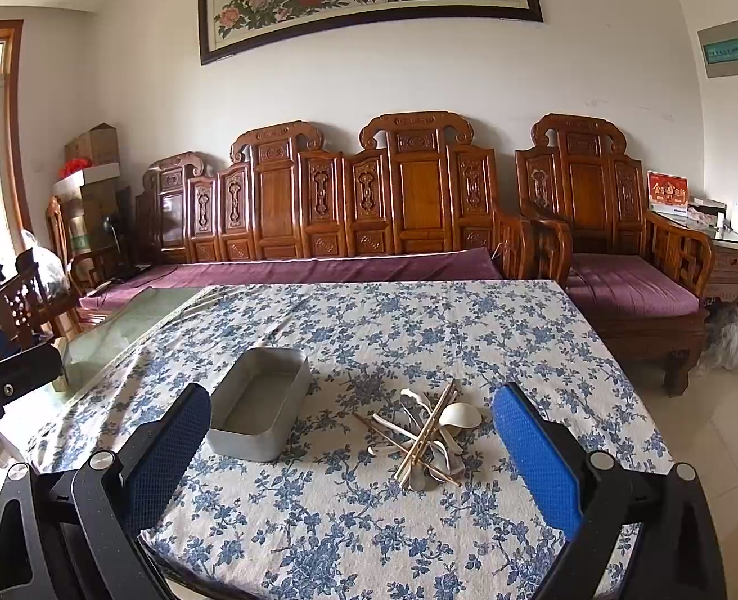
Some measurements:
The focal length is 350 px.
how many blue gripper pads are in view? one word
Two
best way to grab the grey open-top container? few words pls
pinch opposite side walls
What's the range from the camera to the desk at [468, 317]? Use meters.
0.743m
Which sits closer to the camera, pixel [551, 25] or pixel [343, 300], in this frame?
pixel [343, 300]
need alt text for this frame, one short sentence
A gripper's view of a pile of utensils and an open container on a floral tablecloth, with carved wooden seating behind.
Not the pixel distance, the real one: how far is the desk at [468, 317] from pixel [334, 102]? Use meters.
1.299m
